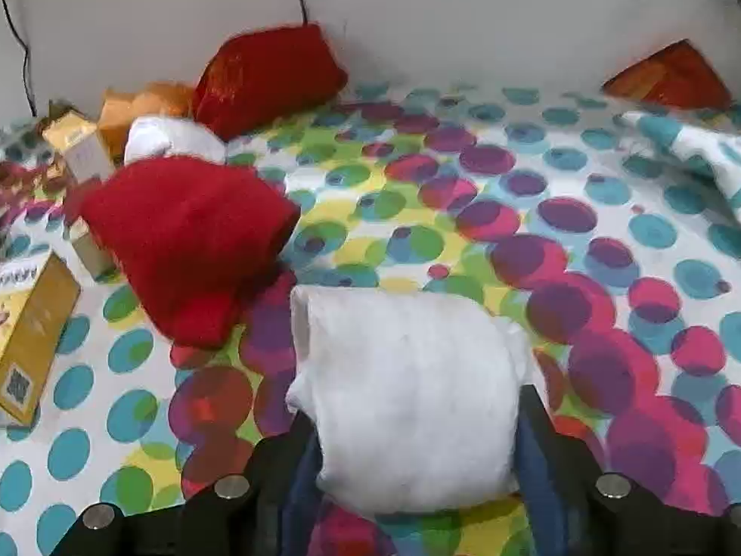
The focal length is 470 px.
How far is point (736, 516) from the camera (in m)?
0.065
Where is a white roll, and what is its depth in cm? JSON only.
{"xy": [407, 382], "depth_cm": 10.0}
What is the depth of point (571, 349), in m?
0.155
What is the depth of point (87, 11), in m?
0.284
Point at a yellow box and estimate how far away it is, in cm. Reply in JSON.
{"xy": [26, 303], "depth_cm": 15.3}
